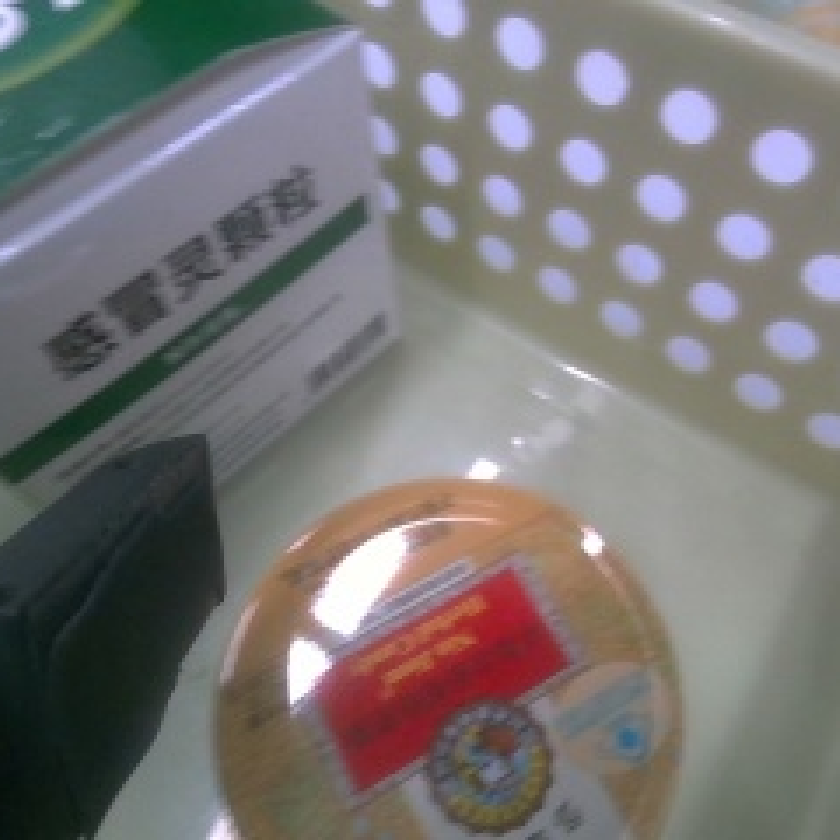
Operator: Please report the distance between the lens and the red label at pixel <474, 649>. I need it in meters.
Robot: approximately 0.12 m
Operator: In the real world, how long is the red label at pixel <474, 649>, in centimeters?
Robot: approximately 4 cm
